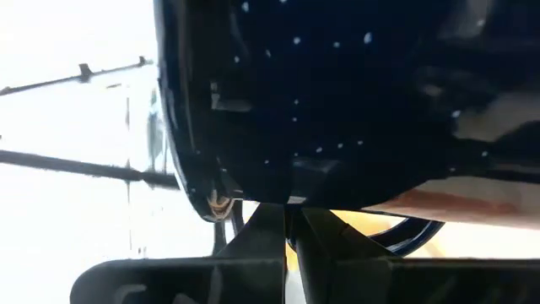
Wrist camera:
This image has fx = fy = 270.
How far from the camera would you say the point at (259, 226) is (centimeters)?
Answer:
7.2
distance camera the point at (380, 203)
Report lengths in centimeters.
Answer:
6.9
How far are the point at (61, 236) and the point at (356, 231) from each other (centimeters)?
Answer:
257.1
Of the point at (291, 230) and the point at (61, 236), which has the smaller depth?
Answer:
point at (291, 230)
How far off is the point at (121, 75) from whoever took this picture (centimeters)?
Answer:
244.4
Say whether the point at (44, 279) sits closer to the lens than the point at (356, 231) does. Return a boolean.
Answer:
false
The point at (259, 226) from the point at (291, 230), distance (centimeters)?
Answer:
2.7
